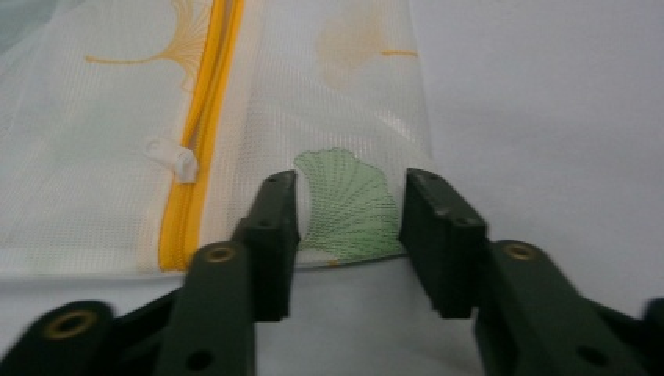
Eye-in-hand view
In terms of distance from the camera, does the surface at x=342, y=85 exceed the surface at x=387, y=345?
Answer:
Yes
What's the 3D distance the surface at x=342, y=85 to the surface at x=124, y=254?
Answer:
9.6 centimetres
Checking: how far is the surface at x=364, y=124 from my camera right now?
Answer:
11.9 centimetres
